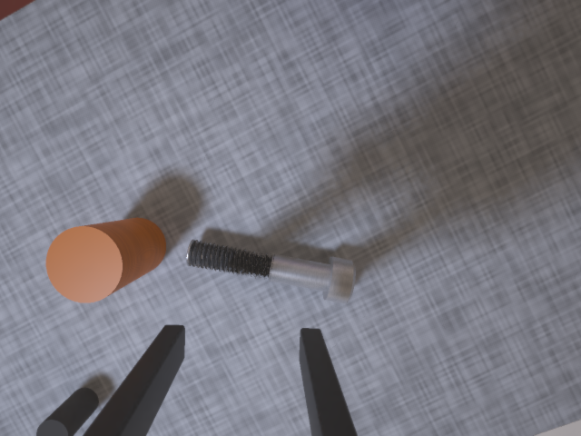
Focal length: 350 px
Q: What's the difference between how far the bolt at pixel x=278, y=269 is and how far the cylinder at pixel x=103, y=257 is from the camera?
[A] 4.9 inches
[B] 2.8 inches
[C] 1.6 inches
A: C
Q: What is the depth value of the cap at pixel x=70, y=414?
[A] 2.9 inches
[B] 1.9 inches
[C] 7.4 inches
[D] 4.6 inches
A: C
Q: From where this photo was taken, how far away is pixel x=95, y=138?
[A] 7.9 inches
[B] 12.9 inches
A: A
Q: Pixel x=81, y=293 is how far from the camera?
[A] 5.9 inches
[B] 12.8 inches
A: A
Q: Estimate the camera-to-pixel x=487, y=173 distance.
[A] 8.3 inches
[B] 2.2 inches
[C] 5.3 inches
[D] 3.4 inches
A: A
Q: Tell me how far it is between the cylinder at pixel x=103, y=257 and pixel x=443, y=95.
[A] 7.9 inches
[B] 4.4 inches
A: A
